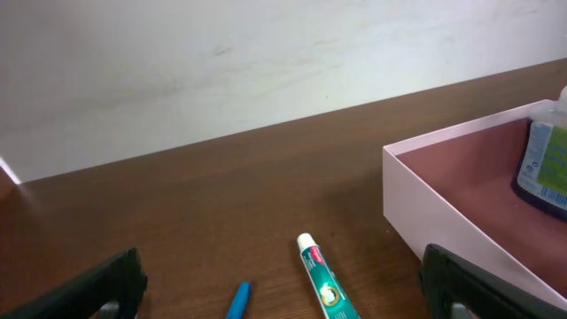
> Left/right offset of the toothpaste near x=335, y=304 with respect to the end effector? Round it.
I'd say 0.04 m to the right.
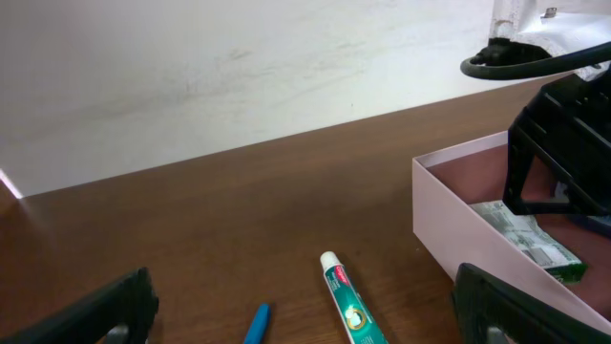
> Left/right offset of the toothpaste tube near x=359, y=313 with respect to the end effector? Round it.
I'd say 0.04 m to the right.
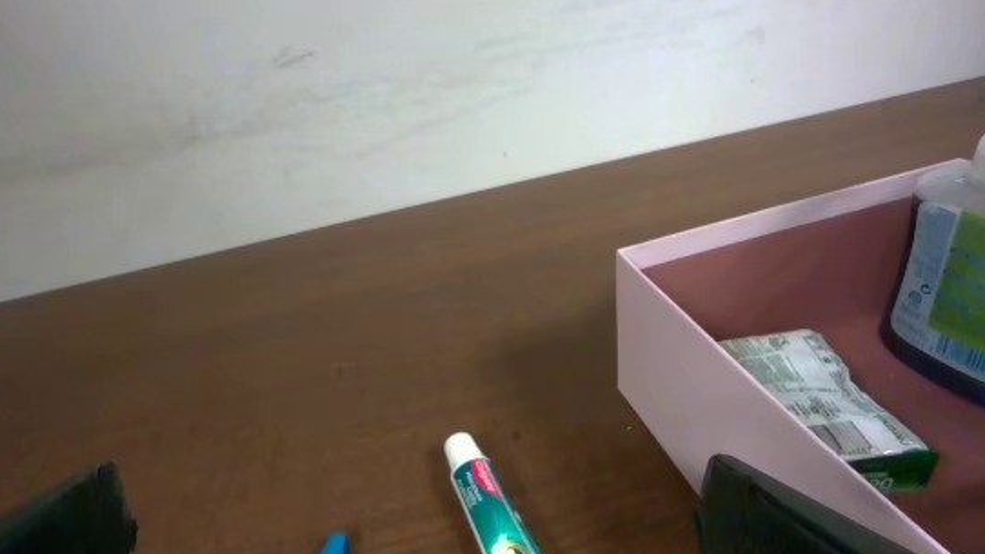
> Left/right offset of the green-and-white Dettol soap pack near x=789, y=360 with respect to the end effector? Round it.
I'd say 0.18 m to the right.
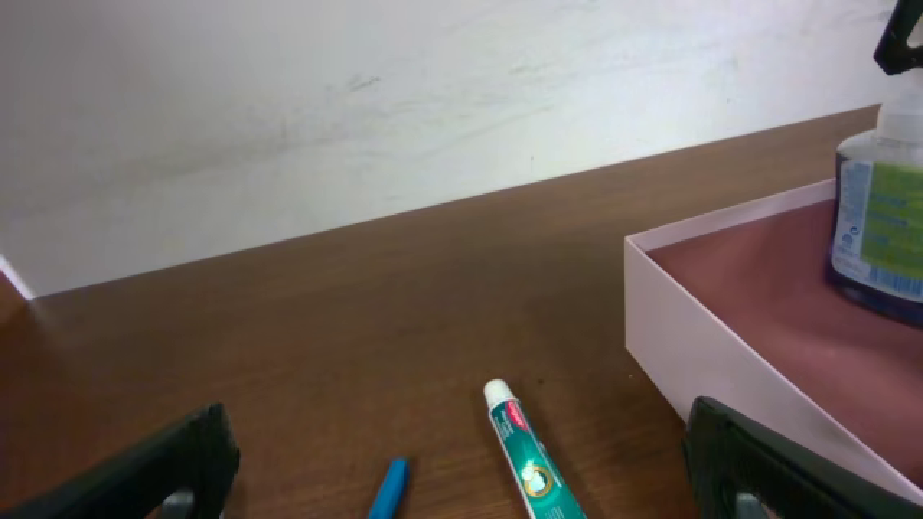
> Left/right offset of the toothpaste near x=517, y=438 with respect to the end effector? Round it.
I'd say 0.03 m to the right.
